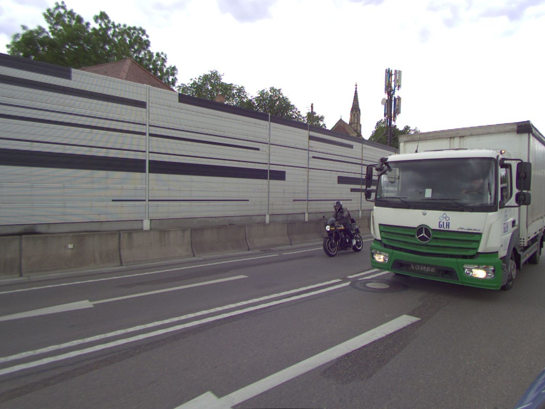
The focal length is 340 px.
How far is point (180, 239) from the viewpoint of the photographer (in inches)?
392

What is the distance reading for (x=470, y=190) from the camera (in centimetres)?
591

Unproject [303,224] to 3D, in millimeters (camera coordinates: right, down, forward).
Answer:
(1228, 766, 13420)

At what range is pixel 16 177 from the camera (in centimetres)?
864

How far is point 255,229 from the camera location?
11.7 metres

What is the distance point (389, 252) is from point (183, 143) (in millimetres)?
7742

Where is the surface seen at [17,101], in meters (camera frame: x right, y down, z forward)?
(-6.28, -2.44, 8.56)

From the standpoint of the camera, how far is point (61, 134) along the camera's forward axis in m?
9.16

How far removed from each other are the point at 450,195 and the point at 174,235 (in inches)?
285

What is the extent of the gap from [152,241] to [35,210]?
2954 millimetres

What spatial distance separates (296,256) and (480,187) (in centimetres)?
534

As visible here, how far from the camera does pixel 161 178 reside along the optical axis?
35.9 ft

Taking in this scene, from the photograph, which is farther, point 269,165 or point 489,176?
point 269,165

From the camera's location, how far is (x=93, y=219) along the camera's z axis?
976 centimetres

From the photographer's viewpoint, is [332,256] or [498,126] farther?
[332,256]

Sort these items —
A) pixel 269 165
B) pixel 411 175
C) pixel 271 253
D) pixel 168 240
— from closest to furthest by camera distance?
pixel 411 175 → pixel 168 240 → pixel 271 253 → pixel 269 165

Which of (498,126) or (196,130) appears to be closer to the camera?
(498,126)

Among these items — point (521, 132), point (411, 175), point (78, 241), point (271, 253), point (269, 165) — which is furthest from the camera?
point (269, 165)

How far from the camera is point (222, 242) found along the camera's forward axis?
1086 cm

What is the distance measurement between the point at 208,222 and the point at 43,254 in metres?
5.22

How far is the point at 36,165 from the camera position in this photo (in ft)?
29.1

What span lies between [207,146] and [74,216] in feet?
15.2

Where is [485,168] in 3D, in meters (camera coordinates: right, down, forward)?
(4.22, -0.68, 6.53)
